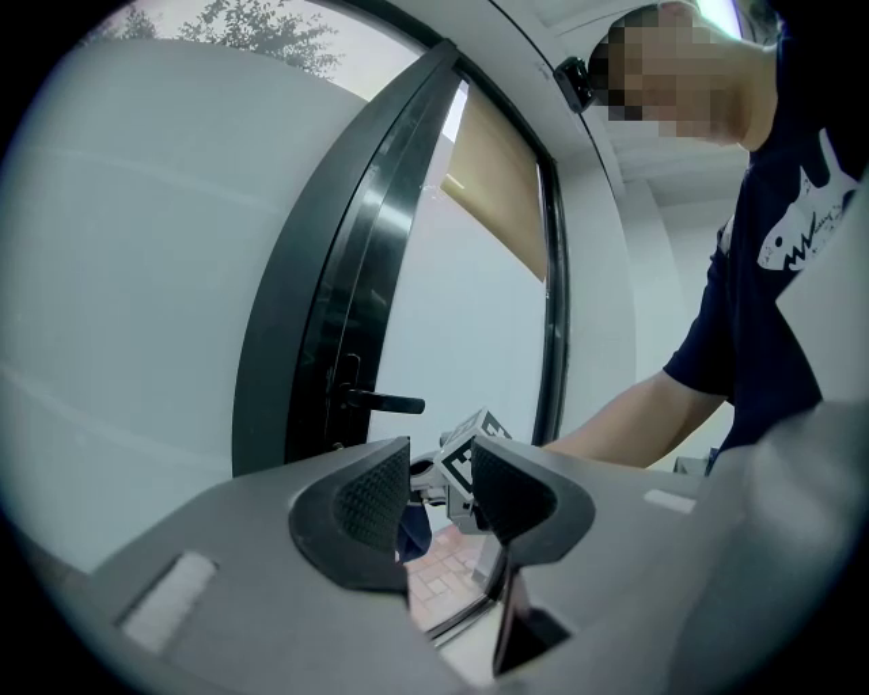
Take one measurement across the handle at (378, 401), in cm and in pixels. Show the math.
True size ~ 11.8 cm
Opposite edges: (343, 397), (424, 407)
Size in the image = sqrt((424 - 343)**2 + (407 - 397)**2) = 82 px
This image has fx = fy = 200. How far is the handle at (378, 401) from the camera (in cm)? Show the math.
Distance = focal length * true size / size in the image = 200 * 11.8 / 82 = 28.8 cm
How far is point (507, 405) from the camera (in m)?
0.589
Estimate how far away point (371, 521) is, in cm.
6.2
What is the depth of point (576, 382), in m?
0.769
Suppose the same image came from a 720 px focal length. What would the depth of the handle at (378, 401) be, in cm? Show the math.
Distance = focal length * true size / size in the image = 720 * 11.8 / 82 = 103.6 cm
